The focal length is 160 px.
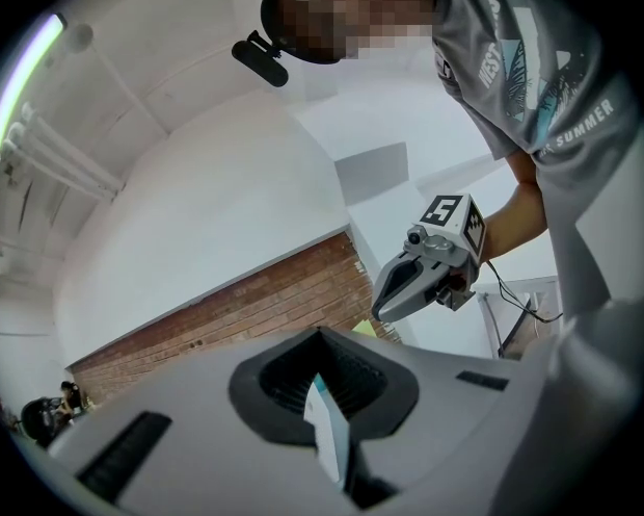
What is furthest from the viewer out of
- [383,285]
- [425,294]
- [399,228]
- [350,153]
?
[399,228]

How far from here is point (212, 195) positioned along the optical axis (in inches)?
29.55

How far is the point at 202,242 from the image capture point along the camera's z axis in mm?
699

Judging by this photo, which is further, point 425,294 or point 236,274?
point 236,274

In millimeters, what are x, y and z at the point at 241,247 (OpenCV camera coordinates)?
(-387, -51, 701)

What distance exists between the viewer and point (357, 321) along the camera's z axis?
0.776 metres

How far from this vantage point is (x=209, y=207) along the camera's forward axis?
2.415 feet

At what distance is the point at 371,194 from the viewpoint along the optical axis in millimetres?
691

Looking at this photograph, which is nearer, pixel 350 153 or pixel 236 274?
pixel 350 153

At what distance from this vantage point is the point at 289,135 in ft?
2.757

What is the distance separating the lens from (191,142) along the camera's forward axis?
843mm

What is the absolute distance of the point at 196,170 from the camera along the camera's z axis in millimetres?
786

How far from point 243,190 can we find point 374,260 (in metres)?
0.764

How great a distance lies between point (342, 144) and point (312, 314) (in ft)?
2.666

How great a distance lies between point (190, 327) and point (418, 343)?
48.14 inches

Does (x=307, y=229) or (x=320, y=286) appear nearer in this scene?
(x=307, y=229)

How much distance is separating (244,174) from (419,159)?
1.093 meters

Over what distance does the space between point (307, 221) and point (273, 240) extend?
18.7cm

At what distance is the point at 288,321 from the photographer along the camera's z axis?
768 millimetres

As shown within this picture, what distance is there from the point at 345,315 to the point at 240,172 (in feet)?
3.272

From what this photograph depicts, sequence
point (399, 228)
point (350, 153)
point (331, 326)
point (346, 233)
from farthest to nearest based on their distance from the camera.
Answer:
point (346, 233) → point (331, 326) → point (399, 228) → point (350, 153)

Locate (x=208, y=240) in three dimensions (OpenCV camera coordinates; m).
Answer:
(-0.589, -0.086, 0.702)

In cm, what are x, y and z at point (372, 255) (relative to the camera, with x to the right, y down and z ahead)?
(22.1, -1.1, 67.2)
